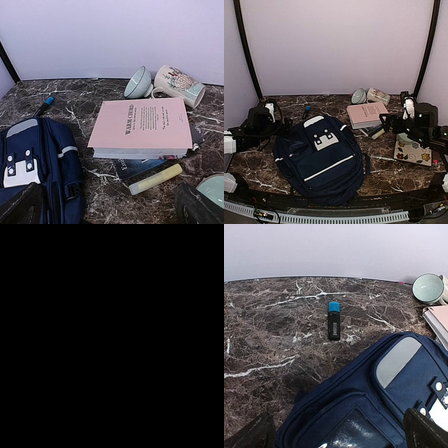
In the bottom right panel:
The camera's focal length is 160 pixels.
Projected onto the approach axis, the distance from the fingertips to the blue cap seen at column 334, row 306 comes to 31.0 centimeters.
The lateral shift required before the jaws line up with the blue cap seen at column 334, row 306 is 0.9 centimeters to the left.
